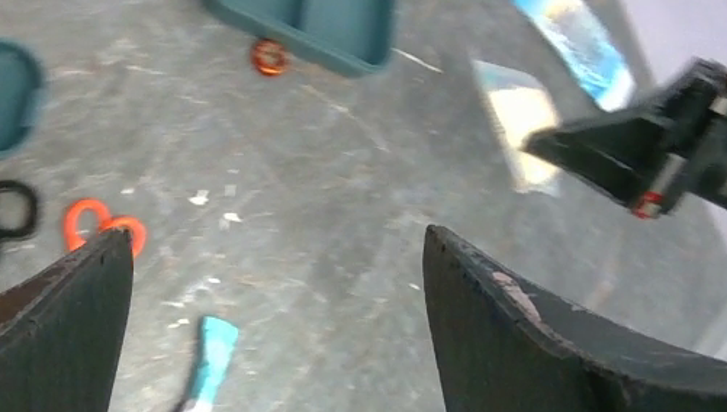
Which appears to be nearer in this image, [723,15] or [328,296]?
[328,296]

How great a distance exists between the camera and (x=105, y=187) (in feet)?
1.150

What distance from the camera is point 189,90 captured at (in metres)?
0.394

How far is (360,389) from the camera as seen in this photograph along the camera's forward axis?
442 mm

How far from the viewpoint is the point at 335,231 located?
1.475 ft

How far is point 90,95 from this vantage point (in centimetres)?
35.2

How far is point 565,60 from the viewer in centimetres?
66.2

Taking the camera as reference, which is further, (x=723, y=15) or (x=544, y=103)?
(x=723, y=15)

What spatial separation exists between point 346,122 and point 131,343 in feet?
0.726

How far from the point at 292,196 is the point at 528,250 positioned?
246mm

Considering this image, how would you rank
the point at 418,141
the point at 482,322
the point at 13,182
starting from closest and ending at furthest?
the point at 482,322
the point at 13,182
the point at 418,141

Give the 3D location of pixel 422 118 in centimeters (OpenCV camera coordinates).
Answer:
(4.7, -7.3, 52.3)

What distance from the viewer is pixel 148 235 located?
363 mm

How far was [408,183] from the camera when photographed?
0.500m

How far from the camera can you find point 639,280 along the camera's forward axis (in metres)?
0.677

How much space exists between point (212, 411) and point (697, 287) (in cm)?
58.6

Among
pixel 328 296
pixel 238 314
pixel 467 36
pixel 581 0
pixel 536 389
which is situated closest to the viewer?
pixel 536 389

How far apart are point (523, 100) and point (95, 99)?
0.300 metres

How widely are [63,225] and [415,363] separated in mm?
270

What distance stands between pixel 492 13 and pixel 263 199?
0.322 meters

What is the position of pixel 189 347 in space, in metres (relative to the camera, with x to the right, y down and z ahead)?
(-0.104, 0.084, 0.369)

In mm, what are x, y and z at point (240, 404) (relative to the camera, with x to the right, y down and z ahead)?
(-76, 120, 385)

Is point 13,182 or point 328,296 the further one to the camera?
point 328,296
